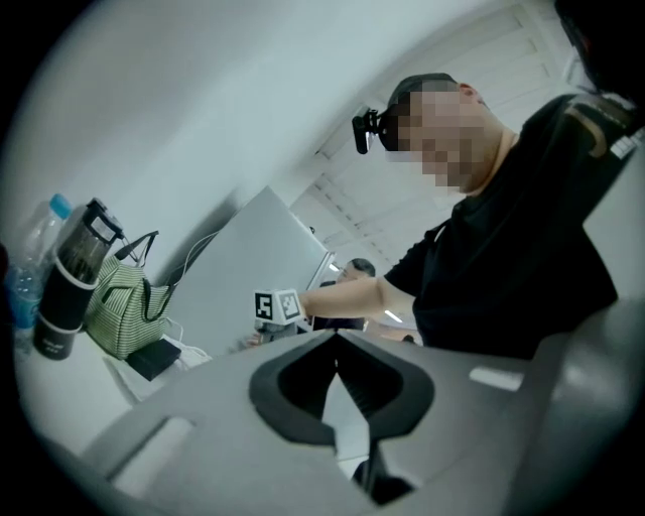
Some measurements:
- the surface at 356,205 or the surface at 448,210 in front: surface at 448,210
- the surface at 287,280 camera range (m): 0.70
- farthest of the surface at 267,300 and the surface at 234,247: surface at 234,247
- farther from camera (the surface at 410,187 vs the surface at 338,165): surface at 338,165
- est. distance the surface at 448,210 to the surface at 410,187 (m): 0.52
- the surface at 287,280–the surface at 234,247 distance (m): 0.28
